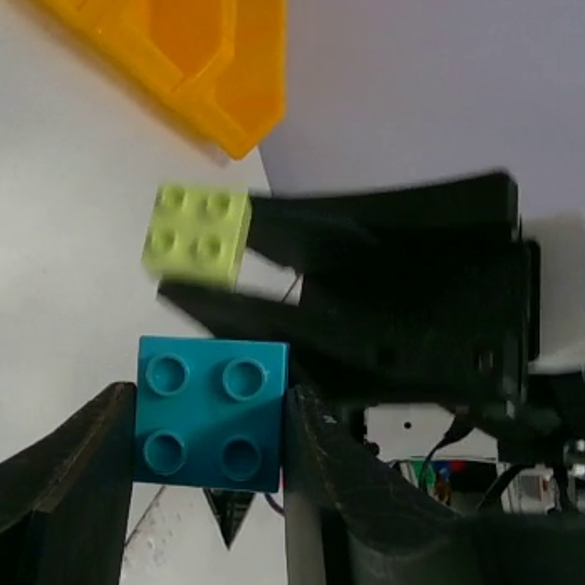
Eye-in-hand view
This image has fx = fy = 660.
(1) How wide does the hand have to open to take the pale yellow-green square plastic brick?
Solution: 0.031 metres
(2) the depth at the pale yellow-green square plastic brick?
Solution: 0.214 metres
